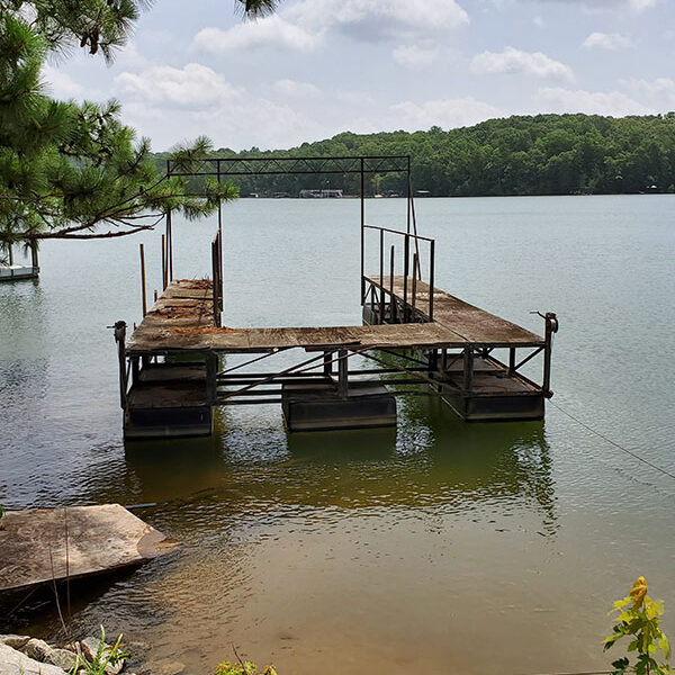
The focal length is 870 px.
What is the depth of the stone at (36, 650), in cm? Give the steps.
Endpoints: (23, 644), (47, 661)
Actual size ≈ 21.9 cm
Size in the image = √((47 - 23)² + (661 - 644)²) = 29 px
Distance = focal length · actual size / size in the image = 870 · 21.9 / 29 = 657.0 cm
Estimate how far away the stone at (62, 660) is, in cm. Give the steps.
Endpoints: (48, 653), (75, 665)
Actual size ≈ 22.7 cm
Size in the image = √((75 - 48)² + (665 - 653)²) = 30 px
Distance = focal length · actual size / size in the image = 870 · 22.7 / 30 = 658.3 cm
